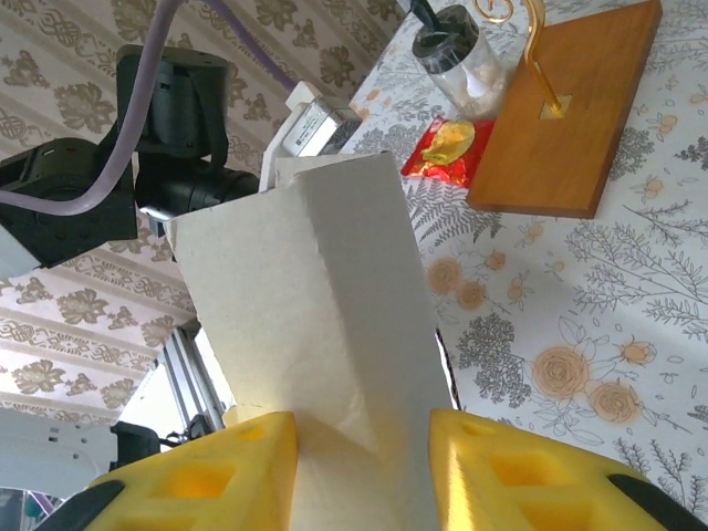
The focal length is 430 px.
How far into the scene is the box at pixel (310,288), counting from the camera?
8.0 cm
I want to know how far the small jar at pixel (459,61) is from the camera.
42.0 cm
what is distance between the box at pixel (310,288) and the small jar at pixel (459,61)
41.1 cm
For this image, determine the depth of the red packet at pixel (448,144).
48.2 cm
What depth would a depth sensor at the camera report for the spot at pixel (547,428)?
32.2 cm
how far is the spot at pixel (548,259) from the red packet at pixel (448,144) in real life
18.1 cm
